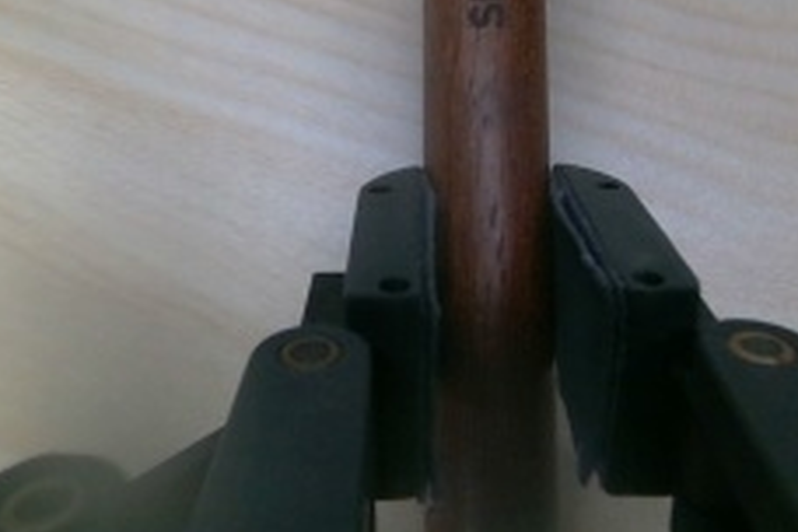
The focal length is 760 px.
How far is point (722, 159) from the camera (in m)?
0.120
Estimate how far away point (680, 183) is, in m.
0.120
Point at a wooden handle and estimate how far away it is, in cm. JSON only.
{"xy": [488, 526], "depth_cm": 8.5}
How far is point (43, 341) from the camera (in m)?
0.119
